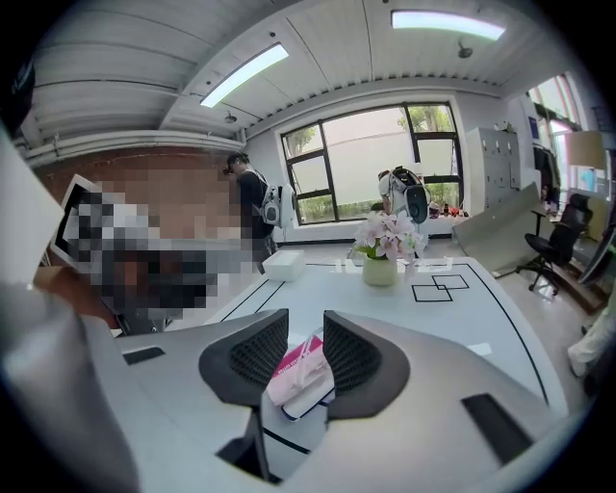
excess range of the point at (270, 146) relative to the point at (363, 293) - 245cm
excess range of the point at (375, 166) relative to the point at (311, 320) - 213cm
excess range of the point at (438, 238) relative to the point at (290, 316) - 178cm
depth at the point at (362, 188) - 270cm
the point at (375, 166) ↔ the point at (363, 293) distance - 287cm
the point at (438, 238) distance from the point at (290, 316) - 308cm
